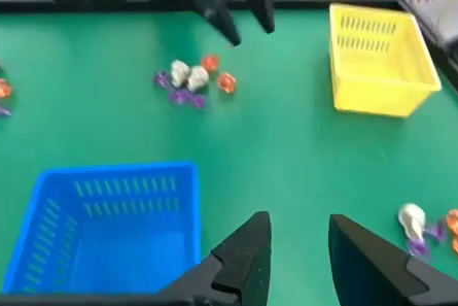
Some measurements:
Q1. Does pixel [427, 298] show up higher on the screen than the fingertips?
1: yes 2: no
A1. 2

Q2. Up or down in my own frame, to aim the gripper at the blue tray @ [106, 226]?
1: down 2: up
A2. 1

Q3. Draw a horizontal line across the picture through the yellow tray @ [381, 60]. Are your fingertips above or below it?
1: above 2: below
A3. 2

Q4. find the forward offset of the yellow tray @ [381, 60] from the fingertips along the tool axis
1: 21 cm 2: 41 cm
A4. 2

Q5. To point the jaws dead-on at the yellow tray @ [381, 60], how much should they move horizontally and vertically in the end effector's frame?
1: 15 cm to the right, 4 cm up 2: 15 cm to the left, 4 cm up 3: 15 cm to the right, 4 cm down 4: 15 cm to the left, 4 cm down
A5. 1

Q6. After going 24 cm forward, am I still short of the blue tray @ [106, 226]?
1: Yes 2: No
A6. 2

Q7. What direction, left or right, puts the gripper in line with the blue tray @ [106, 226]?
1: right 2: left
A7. 2

